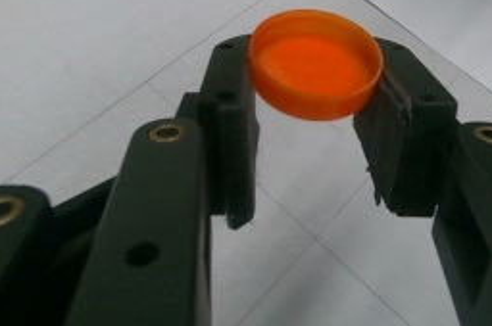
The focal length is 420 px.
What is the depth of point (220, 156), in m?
0.084
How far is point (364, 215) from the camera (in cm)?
14.7
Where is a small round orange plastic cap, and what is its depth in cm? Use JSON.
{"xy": [316, 58], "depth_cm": 10.4}
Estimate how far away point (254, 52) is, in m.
0.103
